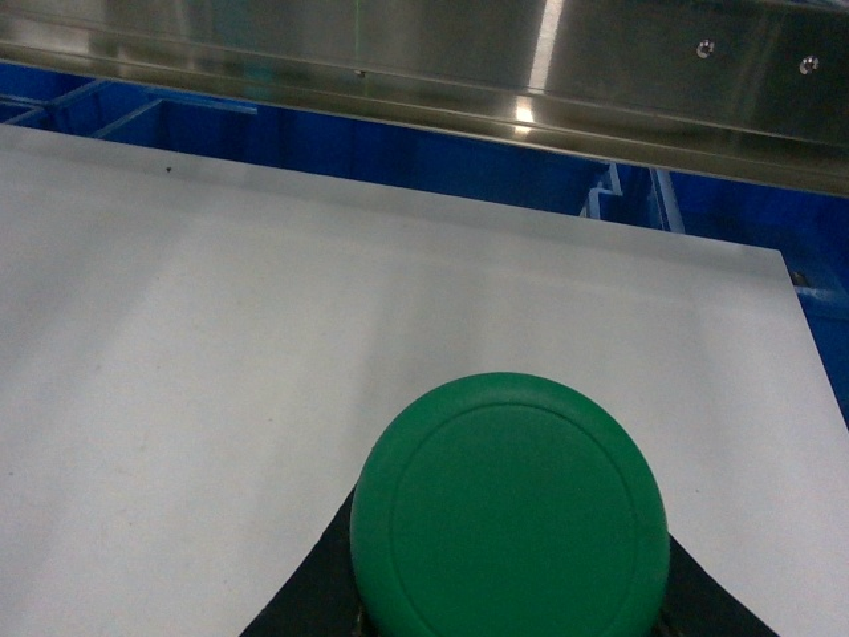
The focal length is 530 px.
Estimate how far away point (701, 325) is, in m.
0.372
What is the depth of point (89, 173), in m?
0.428
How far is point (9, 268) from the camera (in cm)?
36.0
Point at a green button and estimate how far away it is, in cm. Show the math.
Pixel: (508, 516)
Edges: (353, 504), (661, 504)
Size in the image = 661 − 353 = 308 px
Actual size ≈ 3.9 cm
Distance = focal length × actual size ÷ size in the image = 530 × 3.9 ÷ 308 = 6.7 cm
